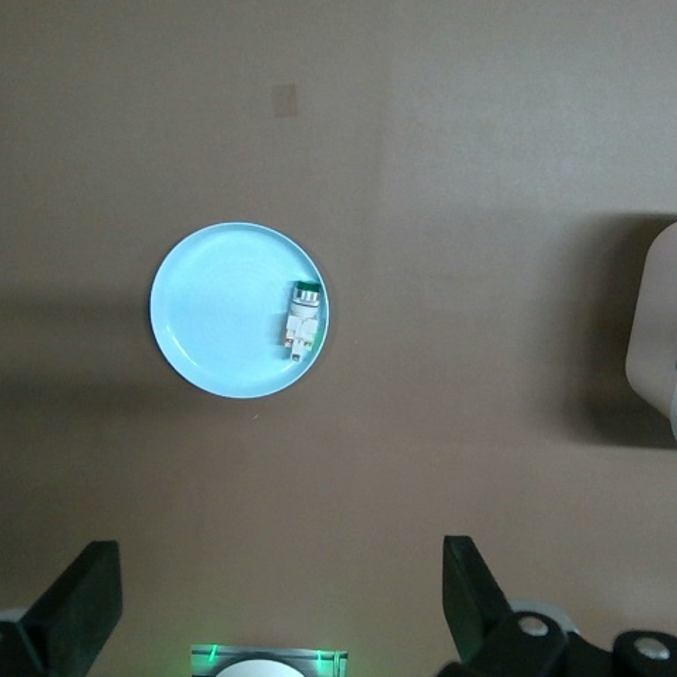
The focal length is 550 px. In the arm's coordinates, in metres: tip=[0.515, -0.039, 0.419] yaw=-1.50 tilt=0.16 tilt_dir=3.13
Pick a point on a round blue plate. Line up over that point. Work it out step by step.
Round blue plate: at (222, 288)
Where the gripper would land: (314, 307)
Offset right in the image ≈ -0.096 m
Offset up in the image ≈ 0.017 m
Image right, in the arm's axes = (cos(yaw), sin(yaw)) = (cos(-1.50), sin(-1.50)) = (0.071, -0.997)
Image up, in the arm's axes = (-sin(yaw), cos(yaw)) = (0.997, 0.071)
Move = offset right × image right + offset up × image up = -0.096 × (0.071, -0.997) + 0.017 × (0.997, 0.071) = (0.010, 0.097) m
New position = tip + move = (0.515, -0.039) + (0.010, 0.097) = (0.525, 0.058) m
Distance to move = √(0.010² + 0.097²) = 0.098 m
Lined up already (within 0.02 m)? 0.098 ≥ 0.02, so no
